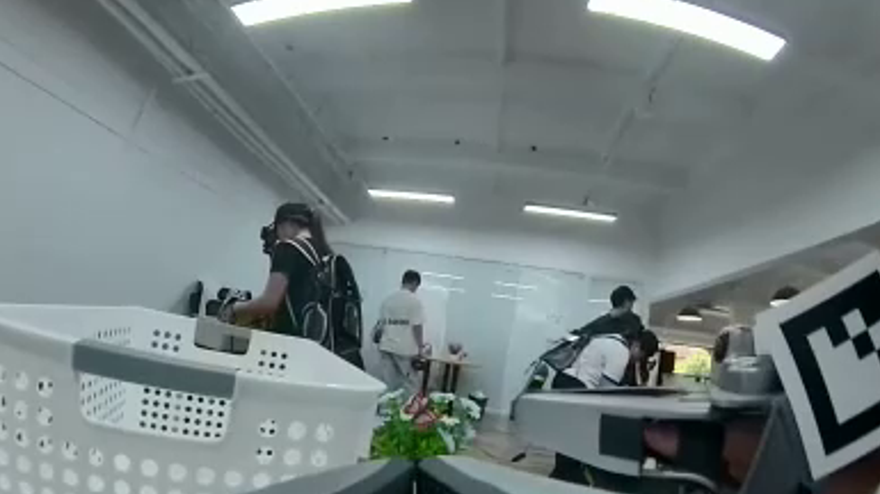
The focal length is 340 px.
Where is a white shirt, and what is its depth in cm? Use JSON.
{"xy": [401, 314], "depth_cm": 351.8}
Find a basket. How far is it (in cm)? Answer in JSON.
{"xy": [264, 415], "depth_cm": 16.8}
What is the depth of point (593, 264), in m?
5.032
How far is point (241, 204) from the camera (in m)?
3.909
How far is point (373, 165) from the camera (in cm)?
542.8
